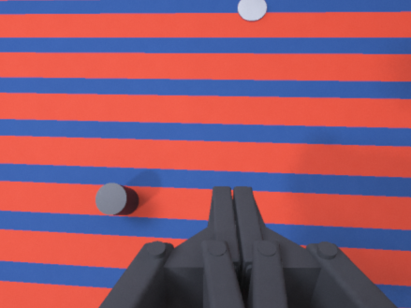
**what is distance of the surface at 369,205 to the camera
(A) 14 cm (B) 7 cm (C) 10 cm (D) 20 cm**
(D) 20 cm

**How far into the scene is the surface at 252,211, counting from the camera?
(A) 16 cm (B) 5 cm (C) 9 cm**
(C) 9 cm

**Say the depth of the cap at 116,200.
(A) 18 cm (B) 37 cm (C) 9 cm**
(A) 18 cm

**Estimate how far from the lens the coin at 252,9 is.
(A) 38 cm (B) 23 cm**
(B) 23 cm

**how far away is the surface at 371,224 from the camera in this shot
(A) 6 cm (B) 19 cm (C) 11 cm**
(B) 19 cm

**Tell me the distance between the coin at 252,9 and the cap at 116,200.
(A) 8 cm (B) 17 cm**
(B) 17 cm

